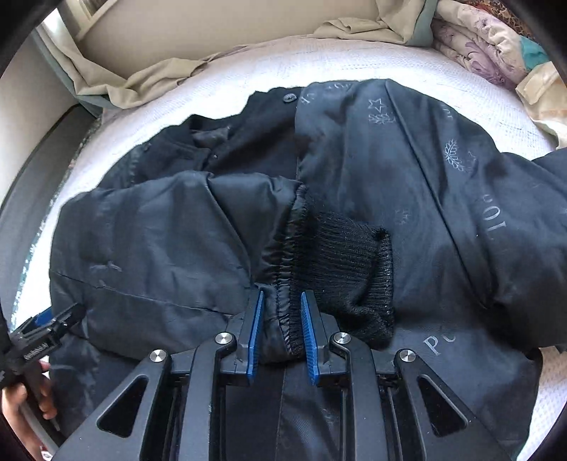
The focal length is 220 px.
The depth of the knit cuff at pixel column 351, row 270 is 10.8 cm.
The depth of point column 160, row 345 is 11.5 cm.
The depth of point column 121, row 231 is 13.2 cm.
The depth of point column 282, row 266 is 11.2 cm.
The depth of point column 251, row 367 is 6.6 cm.
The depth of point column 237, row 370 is 6.5 cm.
